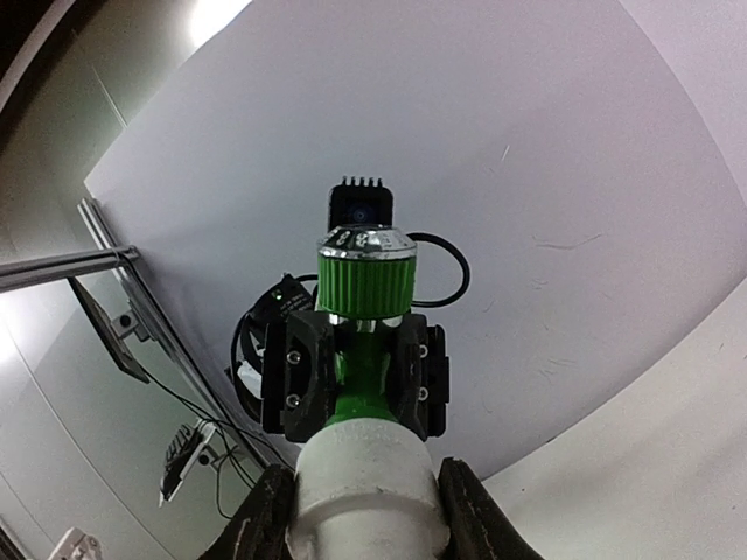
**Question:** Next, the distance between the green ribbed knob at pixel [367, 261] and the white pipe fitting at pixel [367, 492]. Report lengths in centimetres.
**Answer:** Around 8.7 centimeters.

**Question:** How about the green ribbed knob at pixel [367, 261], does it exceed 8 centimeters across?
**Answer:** No.

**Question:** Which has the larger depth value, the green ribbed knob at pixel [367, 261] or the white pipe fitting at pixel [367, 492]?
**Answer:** The green ribbed knob.

